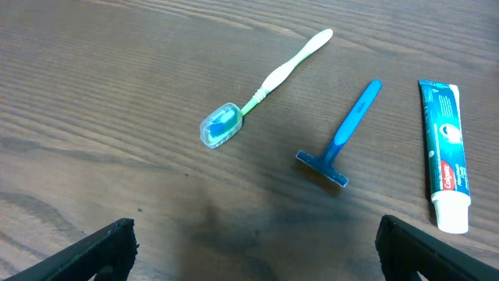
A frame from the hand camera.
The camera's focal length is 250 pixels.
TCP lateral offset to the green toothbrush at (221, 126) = Left by 2.3 centimetres
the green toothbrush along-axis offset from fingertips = 11.1 centimetres
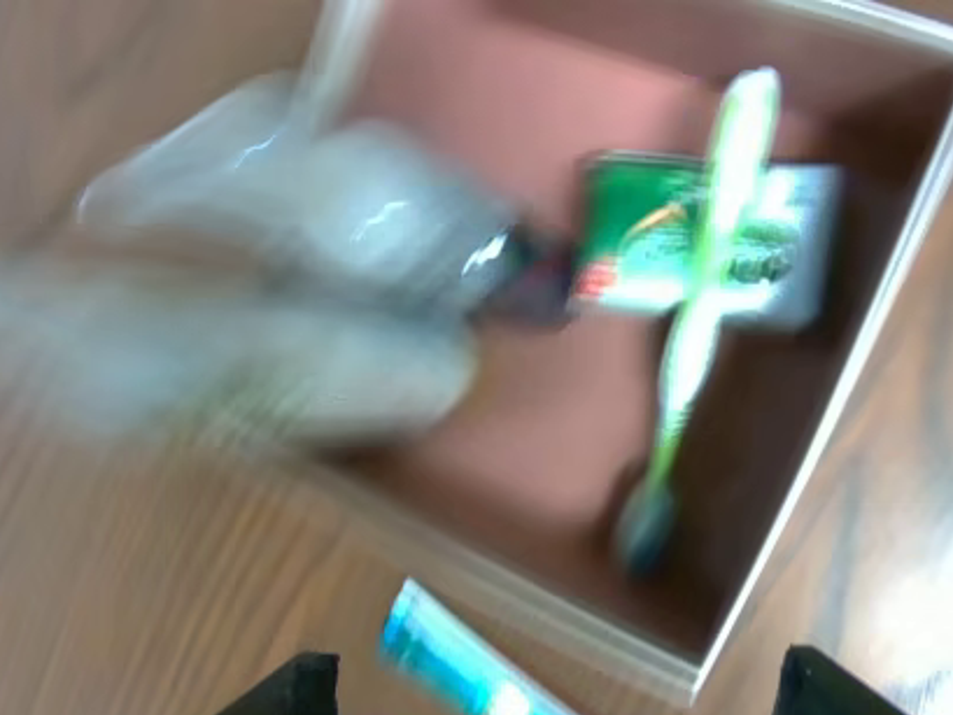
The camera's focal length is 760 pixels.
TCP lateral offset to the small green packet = Right by 3.9 centimetres
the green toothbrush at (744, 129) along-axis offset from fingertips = 20.6 centimetres
